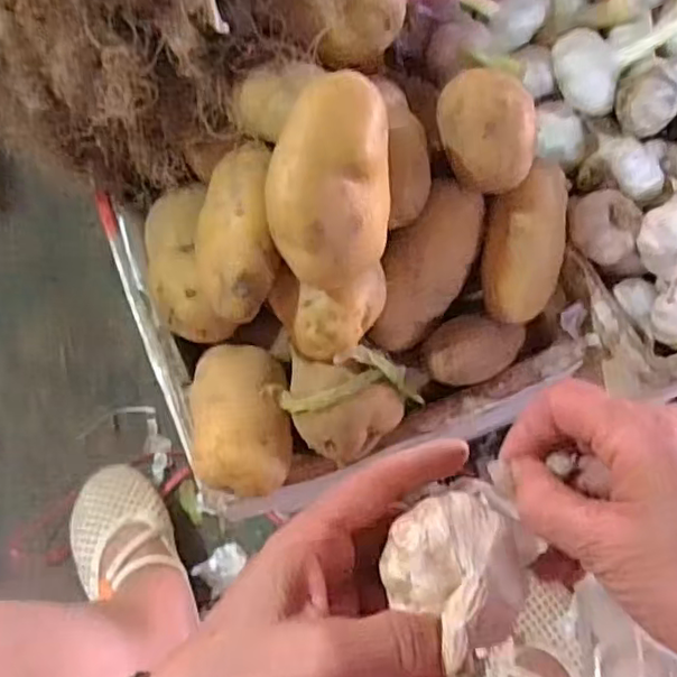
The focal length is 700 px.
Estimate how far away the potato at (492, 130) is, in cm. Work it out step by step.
Endpoints: (485, 67), (485, 193)
True span ≈ 8.3 cm
Span in pixels = 193 - 67 = 126 px
Distance = focal length × true span / span in pixels = 700 × 8.3 / 126 = 46.1 cm
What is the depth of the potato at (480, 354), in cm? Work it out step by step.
Endpoints: (422, 350), (520, 350)
True span ≈ 7.2 cm
Span in pixels = 520 - 422 = 98 px
Distance = focal length × true span / span in pixels = 700 × 7.2 / 98 = 51.4 cm
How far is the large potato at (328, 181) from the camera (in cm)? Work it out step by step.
Endpoints: (328, 73), (326, 290)
True span ≈ 13.1 cm
Span in pixels = √((328 - 326)² + (290 - 73)²) = 217 px
Distance = focal length × true span / span in pixels = 700 × 13.1 / 217 = 42.3 cm
